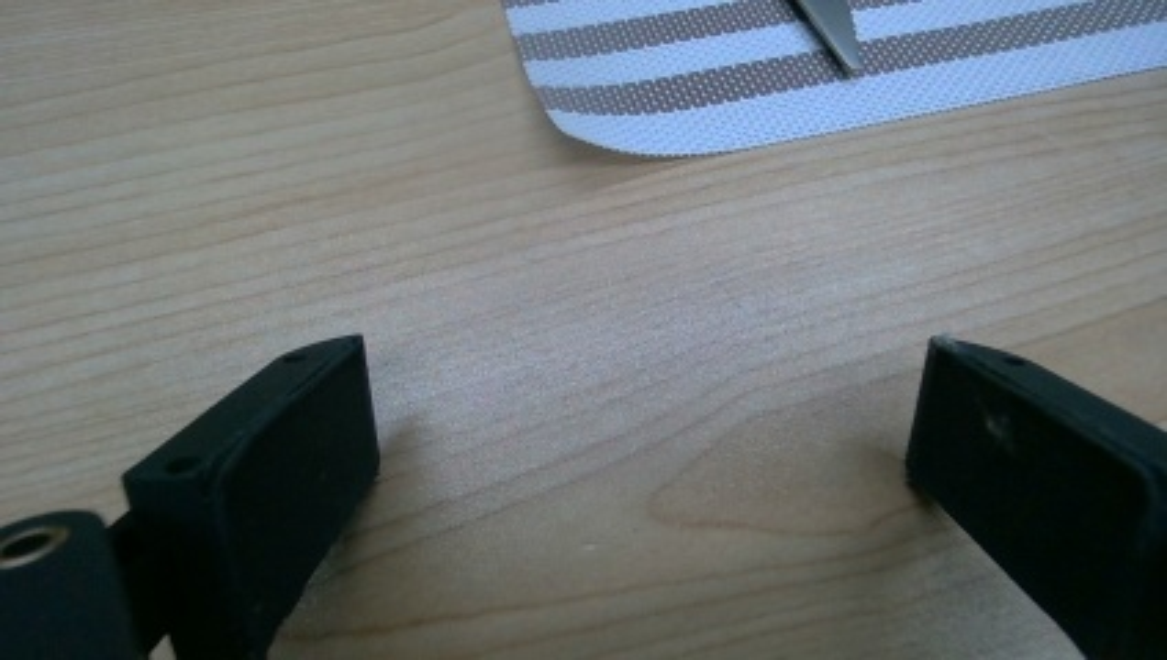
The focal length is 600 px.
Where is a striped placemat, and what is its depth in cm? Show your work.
Position in the image: (667, 75)
Edge pixels: (529, 78), (1099, 78)
Apparent size = 1099 − 529 = 570 px
Physical size ≈ 13.5 cm
Distance = focal length × physical size / apparent size = 600 × 13.5 / 570 = 14.2 cm
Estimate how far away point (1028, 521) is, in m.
0.07
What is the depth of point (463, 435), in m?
0.10
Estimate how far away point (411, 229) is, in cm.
12.1
